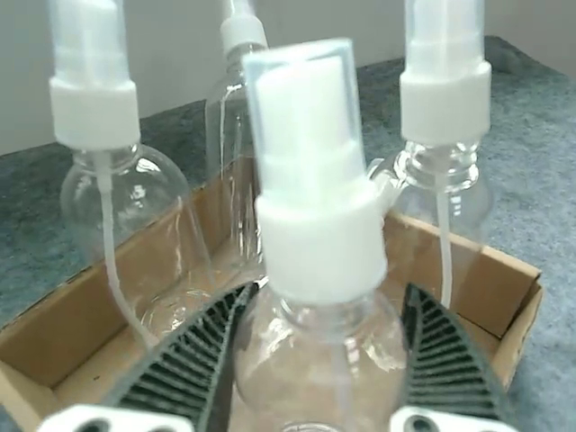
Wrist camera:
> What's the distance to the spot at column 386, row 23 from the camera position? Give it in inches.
roughly 16 in
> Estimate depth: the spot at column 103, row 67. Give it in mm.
roughly 109 mm
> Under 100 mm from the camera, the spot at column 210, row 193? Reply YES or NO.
NO
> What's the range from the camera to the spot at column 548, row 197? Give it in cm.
roughly 25 cm
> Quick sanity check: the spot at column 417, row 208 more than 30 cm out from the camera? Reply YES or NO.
NO
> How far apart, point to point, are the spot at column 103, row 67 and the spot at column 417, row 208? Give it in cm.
roughly 10 cm
